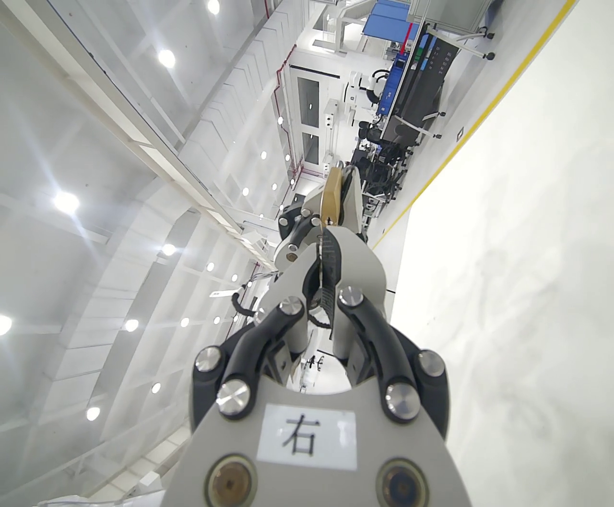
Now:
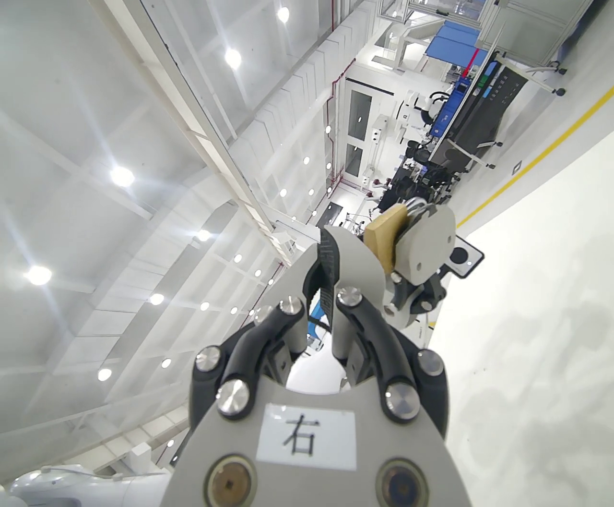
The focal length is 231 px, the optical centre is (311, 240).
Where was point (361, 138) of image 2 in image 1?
[315, 125]
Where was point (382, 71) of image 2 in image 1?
[324, 55]
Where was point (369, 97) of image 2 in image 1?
[316, 82]
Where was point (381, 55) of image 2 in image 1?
[321, 39]
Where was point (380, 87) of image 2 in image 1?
[325, 71]
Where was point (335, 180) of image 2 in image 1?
[296, 171]
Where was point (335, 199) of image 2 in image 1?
[299, 190]
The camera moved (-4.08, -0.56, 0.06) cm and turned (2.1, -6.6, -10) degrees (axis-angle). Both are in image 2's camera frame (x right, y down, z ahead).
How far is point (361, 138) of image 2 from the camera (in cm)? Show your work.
In image 1: (315, 125)
Lens distortion: small
Corrected for the turn = (315, 125) rotated by (-2.1, 6.6, 10) degrees = (361, 139)
Disparity in y = 139 - 138 = 1 px, too small to triangulate
Depth by eye ~ 696.0 cm
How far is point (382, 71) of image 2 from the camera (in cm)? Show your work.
In image 1: (324, 55)
Lens distortion: small
Corrected for the turn = (324, 55) rotated by (-2.1, 6.6, 10) degrees = (381, 72)
Disparity in x = 381 - 382 = -1 px, too small to triangulate
Depth by eye ~ 579.6 cm
